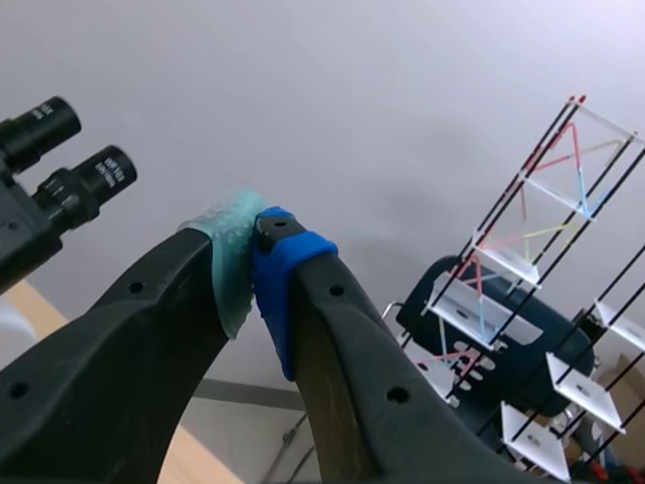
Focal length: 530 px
whats closer to the camera the eyepieces near [90, 178] or pixel [435, 183]
Answer:
the eyepieces near [90, 178]
Q: distance between pixel [443, 146] and the eyepieces near [90, 178]? Use cm. A rough figure will do.
Answer:
approx. 107 cm
Estimate how far from the lens pixel [588, 321] is. Use cm. A rough figure will do.
Answer:
approx. 125 cm
